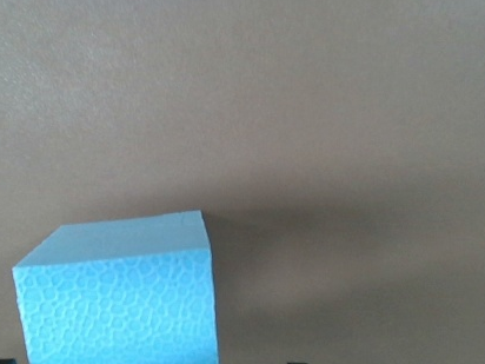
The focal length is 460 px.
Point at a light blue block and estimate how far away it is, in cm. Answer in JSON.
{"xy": [115, 295], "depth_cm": 13.0}
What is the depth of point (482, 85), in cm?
18.8
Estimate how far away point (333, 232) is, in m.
0.20
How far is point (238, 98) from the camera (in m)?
0.19
